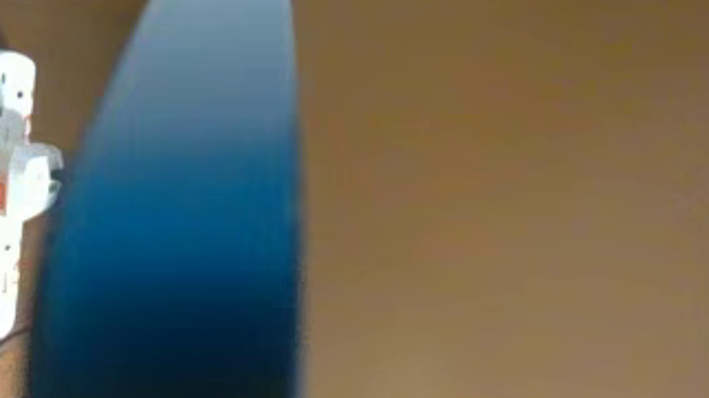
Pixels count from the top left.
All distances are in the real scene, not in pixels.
<question>Next, the distance between the spot at column 29, row 209 and the spot at column 538, row 161.</question>
<answer>52.2 cm</answer>
<question>What's the depth to the spot at column 29, row 209?</question>
<answer>43.6 cm</answer>
<question>What is the distance between the camera and the spot at column 346, row 238?</question>
<answer>80.8 cm</answer>
<question>Is it the spot at column 62, row 64 or the spot at column 399, row 78 that's closer to the camera?</question>
<answer>the spot at column 62, row 64</answer>
<question>Distance from camera to the spot at column 538, row 161: does it exceed 200 cm? True or false?</question>
<answer>false</answer>
<question>So how far away from us is the spot at column 531, row 390 in this picture?</question>
<answer>81.1 cm</answer>
<question>Is the spot at column 315, row 247 less than 200 cm from the camera? True or false?</question>
<answer>true</answer>
